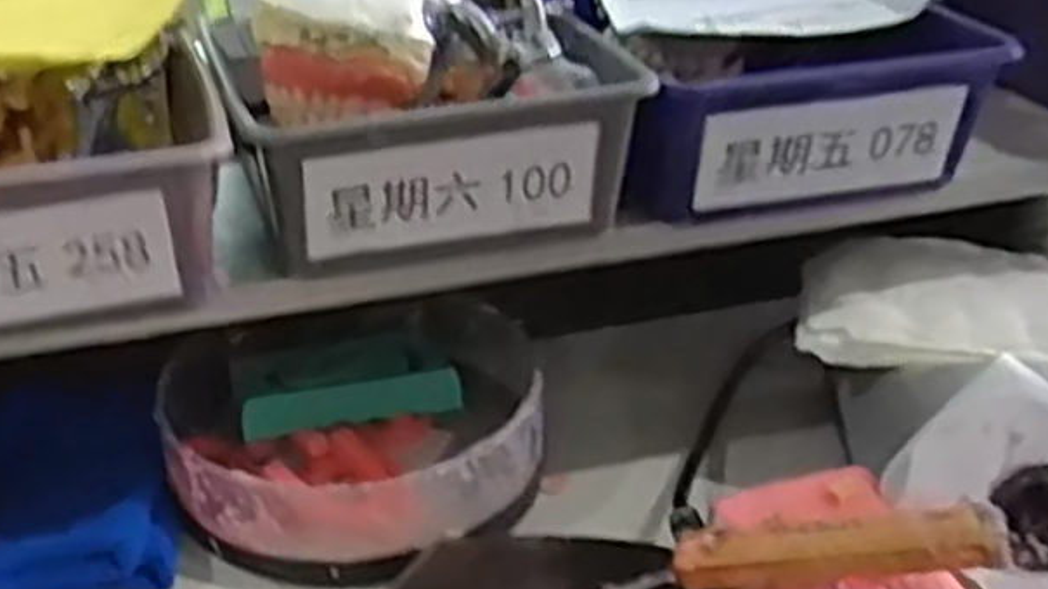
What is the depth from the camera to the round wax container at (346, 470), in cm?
57.7
